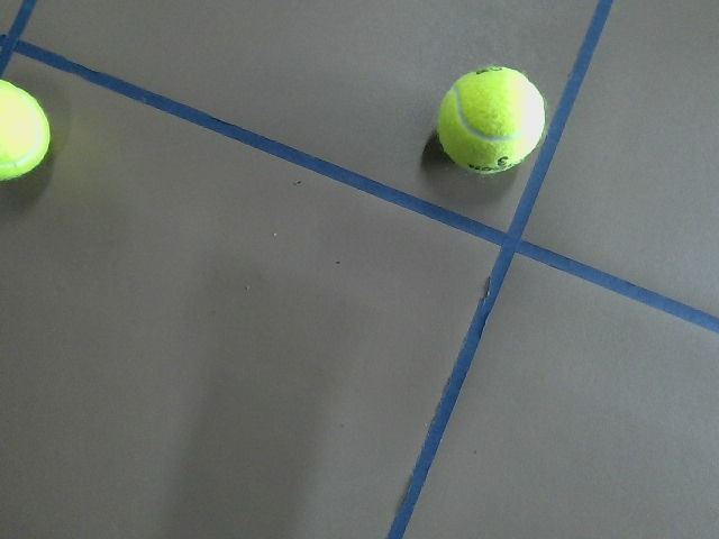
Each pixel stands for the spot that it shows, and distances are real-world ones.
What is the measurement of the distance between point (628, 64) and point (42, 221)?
0.45 metres

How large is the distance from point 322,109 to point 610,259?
0.769ft

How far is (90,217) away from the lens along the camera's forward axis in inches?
14.91

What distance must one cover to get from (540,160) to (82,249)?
33.9cm

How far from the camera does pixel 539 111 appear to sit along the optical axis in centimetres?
32.3

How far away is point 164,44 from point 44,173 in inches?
5.14

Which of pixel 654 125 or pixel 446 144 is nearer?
pixel 446 144

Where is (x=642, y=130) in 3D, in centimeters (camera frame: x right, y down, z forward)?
(20.4, -10.0, 37.7)

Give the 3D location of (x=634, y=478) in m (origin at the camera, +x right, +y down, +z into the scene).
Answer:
(0.190, 0.147, 0.360)

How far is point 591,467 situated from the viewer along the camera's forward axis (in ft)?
1.19

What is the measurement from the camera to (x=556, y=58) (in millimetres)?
382

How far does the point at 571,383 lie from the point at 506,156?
0.545 feet

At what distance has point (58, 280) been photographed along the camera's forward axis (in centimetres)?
37.6

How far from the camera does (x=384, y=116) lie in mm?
381

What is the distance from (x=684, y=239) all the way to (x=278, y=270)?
29.2 centimetres

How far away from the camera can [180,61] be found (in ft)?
1.27

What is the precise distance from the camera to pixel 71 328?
37.3 centimetres

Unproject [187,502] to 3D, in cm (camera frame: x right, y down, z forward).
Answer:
(-12.2, 16.5, 36.4)

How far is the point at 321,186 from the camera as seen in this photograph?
1.240 feet

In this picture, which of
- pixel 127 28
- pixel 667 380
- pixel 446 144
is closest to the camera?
pixel 446 144

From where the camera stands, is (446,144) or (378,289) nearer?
(446,144)

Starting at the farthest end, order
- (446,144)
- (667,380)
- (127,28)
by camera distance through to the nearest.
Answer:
1. (127,28)
2. (667,380)
3. (446,144)
